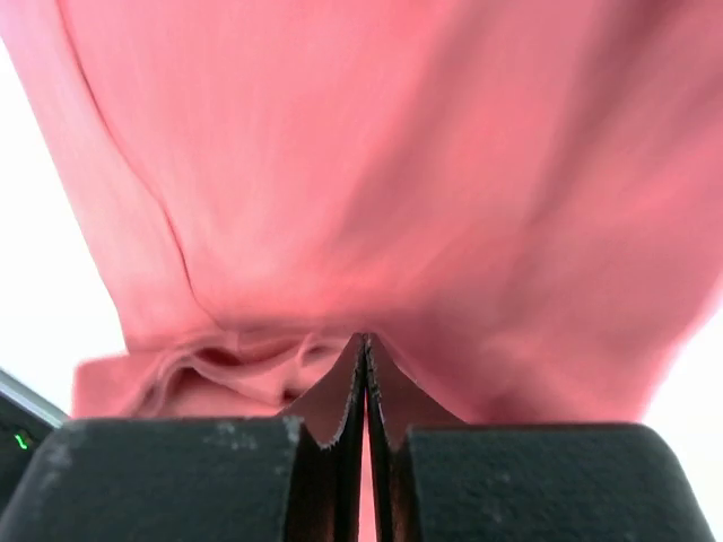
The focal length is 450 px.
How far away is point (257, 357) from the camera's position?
18.4 centimetres

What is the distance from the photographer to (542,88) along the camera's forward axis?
123mm

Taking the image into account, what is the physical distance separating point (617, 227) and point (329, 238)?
0.093 m

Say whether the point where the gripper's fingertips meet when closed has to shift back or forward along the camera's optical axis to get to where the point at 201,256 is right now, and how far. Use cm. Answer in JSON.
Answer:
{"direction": "forward", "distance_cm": 2.6}

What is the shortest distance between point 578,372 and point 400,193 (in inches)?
3.58

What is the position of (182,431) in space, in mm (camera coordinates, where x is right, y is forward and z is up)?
(-14, 33, -12)

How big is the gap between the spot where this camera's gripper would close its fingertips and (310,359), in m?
0.034

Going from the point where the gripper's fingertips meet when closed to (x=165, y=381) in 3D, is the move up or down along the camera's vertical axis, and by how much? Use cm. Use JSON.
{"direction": "down", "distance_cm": 3.0}

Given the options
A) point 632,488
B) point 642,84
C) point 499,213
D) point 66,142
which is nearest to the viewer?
point 632,488

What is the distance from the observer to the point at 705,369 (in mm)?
146

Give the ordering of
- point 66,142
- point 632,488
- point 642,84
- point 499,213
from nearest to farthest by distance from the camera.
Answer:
point 632,488, point 642,84, point 499,213, point 66,142

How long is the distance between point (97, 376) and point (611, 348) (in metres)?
0.232

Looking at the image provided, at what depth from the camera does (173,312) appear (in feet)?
0.636

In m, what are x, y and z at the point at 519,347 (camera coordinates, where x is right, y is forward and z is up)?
(0.054, 0.162, -0.025)

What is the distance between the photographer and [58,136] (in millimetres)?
172

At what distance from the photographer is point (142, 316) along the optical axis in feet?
0.664

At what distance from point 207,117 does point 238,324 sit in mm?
81

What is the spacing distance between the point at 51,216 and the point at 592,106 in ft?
0.862

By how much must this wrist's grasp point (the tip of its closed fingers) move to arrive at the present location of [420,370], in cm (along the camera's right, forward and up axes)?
(2.1, 2.5, -1.9)

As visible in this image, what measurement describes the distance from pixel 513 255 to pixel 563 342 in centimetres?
3.7

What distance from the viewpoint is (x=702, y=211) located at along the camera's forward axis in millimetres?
127

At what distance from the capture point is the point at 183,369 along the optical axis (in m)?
0.201

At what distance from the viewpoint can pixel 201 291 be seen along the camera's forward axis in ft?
0.600

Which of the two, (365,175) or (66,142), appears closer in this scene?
(365,175)

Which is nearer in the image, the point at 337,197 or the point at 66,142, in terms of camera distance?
the point at 337,197

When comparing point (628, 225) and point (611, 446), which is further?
point (628, 225)

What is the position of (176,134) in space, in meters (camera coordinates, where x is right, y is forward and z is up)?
(-0.070, 0.159, 0.051)
